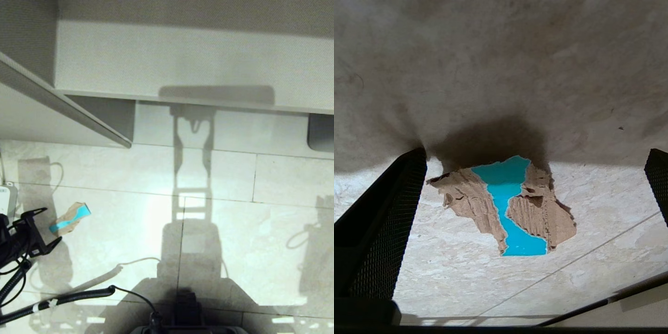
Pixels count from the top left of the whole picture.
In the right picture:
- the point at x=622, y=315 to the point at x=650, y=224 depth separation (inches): 6
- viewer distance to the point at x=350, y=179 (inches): 6
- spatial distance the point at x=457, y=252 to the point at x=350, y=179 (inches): 4
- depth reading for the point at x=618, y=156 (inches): 6
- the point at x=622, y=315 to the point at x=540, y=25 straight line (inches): 15
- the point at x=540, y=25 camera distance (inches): 3
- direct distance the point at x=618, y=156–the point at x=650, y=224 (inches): 4
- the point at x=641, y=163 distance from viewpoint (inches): 6
